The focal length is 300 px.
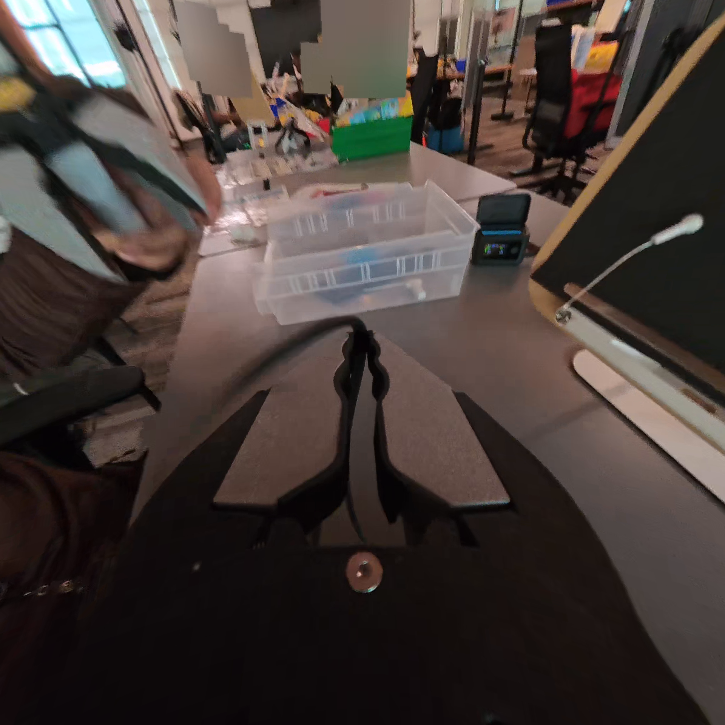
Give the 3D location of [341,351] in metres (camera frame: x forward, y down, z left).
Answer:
(0.117, -0.004, 0.008)

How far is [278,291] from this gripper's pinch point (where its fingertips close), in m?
0.28

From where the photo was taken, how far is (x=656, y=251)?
0.22 metres

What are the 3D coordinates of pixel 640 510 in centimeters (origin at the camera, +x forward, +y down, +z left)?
(22.7, 11.1, -20.8)

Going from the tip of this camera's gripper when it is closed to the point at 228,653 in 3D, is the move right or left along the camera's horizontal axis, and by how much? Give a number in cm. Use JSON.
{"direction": "left", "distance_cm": 1.8}

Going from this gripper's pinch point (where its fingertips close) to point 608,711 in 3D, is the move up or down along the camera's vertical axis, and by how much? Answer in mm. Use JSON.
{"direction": "down", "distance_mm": 57}

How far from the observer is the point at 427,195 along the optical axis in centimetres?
52.1

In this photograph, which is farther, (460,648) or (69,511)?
(69,511)

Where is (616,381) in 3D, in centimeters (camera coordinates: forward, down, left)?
(30.5, 2.0, -25.5)

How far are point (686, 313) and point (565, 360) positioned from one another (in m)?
0.14

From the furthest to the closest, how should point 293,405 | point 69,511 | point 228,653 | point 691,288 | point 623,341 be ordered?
point 69,511
point 623,341
point 691,288
point 293,405
point 228,653

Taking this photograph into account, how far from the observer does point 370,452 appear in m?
0.28

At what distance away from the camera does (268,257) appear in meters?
0.49

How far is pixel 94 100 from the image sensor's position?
0.17 metres

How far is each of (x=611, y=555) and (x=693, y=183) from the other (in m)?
0.26

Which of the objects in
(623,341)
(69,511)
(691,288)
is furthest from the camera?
(69,511)

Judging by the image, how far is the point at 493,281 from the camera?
462mm

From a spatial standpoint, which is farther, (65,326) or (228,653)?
(65,326)

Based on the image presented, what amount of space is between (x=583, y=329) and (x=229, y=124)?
15.169 ft

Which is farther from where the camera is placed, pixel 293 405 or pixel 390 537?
pixel 390 537

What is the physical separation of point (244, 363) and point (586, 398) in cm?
38.6

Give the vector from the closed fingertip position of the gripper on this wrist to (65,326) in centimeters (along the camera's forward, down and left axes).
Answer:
(17.2, -2.5, 31.7)

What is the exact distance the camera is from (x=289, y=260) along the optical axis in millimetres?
363

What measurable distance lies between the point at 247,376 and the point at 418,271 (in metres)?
0.26

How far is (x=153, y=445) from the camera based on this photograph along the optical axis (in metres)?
0.32

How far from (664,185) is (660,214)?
0.02 m

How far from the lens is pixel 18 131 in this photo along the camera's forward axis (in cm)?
16.2
